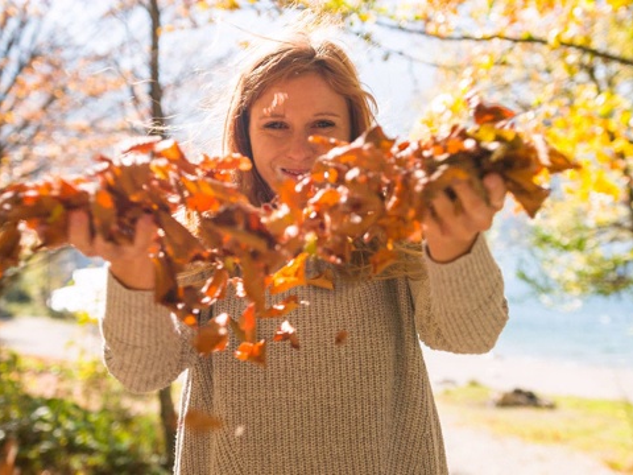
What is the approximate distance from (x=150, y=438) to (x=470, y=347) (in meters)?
4.18

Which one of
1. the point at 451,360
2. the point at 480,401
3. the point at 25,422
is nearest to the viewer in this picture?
the point at 25,422

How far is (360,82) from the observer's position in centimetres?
167

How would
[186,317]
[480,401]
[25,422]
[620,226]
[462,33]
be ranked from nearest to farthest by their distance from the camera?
[186,317] → [462,33] → [25,422] → [620,226] → [480,401]

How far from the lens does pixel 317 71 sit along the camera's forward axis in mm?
1580

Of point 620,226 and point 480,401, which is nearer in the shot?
point 620,226

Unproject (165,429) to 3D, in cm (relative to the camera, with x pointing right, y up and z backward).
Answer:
(-108, -137, -424)

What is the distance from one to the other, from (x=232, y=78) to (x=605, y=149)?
329 centimetres

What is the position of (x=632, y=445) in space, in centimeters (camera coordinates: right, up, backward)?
(459, -302, -867)

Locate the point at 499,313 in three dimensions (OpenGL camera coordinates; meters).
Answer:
(0.37, -0.15, -1.19)

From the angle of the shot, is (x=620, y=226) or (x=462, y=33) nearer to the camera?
(x=462, y=33)

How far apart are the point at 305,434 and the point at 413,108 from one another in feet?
21.9

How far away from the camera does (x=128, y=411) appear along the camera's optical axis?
5.49 m

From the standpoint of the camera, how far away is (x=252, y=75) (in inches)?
64.4

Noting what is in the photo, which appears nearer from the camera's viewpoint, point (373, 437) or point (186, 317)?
point (186, 317)

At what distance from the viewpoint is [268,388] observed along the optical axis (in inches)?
57.8

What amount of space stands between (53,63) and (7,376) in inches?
160

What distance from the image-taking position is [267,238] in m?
0.81

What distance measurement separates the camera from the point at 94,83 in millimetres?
7644

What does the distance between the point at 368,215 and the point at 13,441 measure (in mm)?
4132

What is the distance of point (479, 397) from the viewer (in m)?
13.2

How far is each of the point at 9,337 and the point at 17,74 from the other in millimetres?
15070

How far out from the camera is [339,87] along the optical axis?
1575 mm
